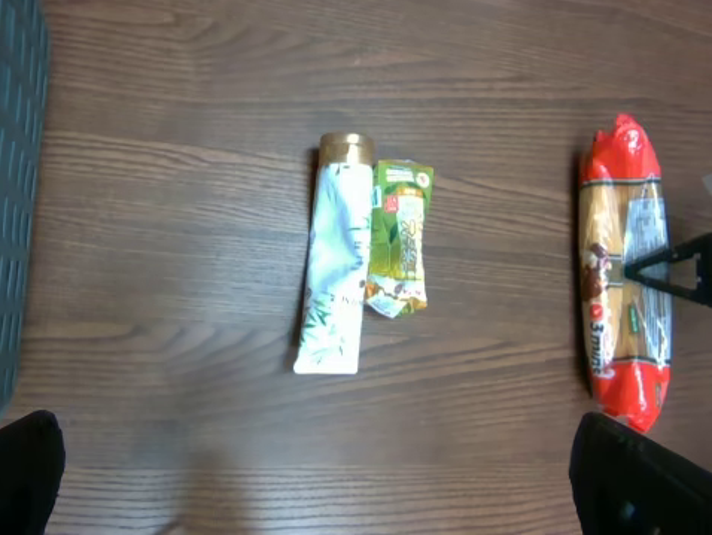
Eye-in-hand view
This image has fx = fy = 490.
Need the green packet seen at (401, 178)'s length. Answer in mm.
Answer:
It's about 139 mm long.
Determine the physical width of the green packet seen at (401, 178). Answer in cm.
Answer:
That'd be about 4.4 cm.
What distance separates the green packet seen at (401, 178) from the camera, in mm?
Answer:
The depth is 432 mm.
